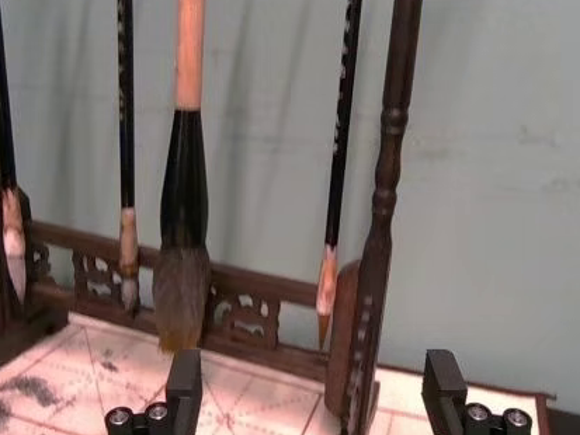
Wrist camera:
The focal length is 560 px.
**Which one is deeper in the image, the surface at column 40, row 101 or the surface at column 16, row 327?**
the surface at column 40, row 101

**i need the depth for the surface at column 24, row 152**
18.5 inches

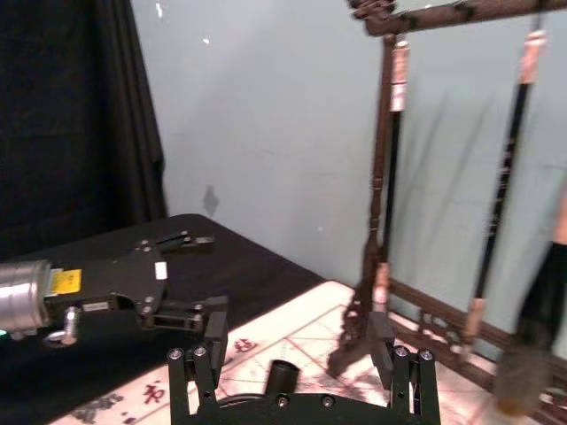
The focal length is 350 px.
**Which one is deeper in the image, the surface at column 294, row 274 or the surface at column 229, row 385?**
the surface at column 294, row 274

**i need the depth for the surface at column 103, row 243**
26.9 inches

